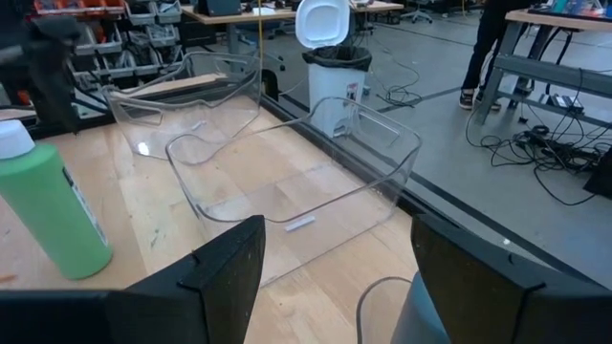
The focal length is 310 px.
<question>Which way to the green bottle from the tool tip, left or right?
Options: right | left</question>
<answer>left</answer>
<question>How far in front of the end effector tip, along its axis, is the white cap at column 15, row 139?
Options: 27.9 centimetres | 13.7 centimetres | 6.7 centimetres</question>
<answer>13.7 centimetres</answer>
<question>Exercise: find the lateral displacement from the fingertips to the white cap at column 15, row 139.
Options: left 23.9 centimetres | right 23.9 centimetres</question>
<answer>left 23.9 centimetres</answer>
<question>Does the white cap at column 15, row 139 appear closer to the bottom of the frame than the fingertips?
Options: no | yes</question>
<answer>no</answer>
